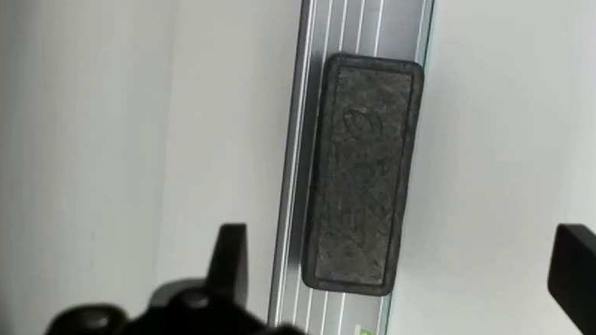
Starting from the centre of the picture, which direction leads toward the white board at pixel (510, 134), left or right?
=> right
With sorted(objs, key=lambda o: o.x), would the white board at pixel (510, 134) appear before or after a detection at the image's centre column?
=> after
